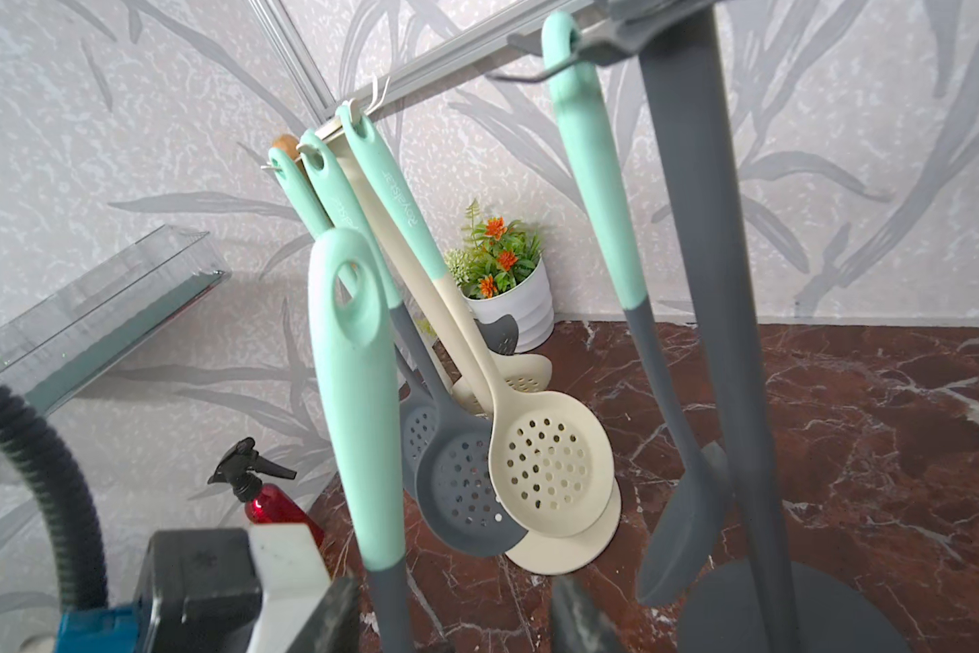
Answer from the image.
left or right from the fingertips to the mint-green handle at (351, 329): left
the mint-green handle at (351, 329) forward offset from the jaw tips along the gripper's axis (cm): 3.4
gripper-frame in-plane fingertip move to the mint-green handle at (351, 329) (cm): left 2.4; up 4.1
